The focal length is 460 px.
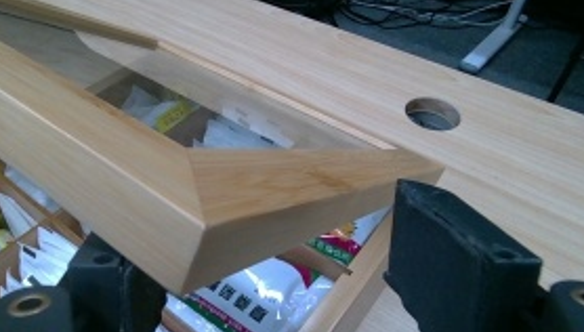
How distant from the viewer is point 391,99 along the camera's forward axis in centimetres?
45.2

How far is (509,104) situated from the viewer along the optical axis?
18.17 inches

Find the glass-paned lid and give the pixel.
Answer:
(112, 154)

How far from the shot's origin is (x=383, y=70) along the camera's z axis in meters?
0.487

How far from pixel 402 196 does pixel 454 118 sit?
1.236 ft

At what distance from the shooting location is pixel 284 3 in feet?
5.913

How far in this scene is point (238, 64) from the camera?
18.76 inches

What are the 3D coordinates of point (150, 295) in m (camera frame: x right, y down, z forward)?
(-0.025, 0.023, 0.079)

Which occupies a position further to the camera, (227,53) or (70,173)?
(227,53)

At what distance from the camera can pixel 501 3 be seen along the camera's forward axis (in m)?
2.116

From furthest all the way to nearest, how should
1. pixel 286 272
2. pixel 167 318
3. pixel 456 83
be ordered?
pixel 456 83
pixel 286 272
pixel 167 318

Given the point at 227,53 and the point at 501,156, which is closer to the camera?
the point at 501,156

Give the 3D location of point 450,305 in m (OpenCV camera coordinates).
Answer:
(0.026, 0.024, 0.079)

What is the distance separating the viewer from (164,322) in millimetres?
198

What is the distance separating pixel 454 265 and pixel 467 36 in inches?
81.34

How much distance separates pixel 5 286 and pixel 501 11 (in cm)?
228.2

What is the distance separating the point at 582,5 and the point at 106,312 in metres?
2.487

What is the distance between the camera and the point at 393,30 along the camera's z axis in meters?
1.961
